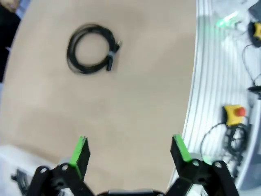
closer one? the yellow emergency-stop box near <235, 114> / the spot at <108, 11>
Use a full sentence.
From the camera's viewpoint, the closer of the yellow emergency-stop box near <235, 114> and the spot at <108, 11> is the spot at <108, 11>.
i need the depth for the spot at <202, 143>
Use a full sentence.
The distance between the lens and the spot at <202, 143> is 55.0 centimetres.
In this photo, does the spot at <30, 33> lie less than 77 centimetres from the point the shot was taken from? Yes or no?
Yes
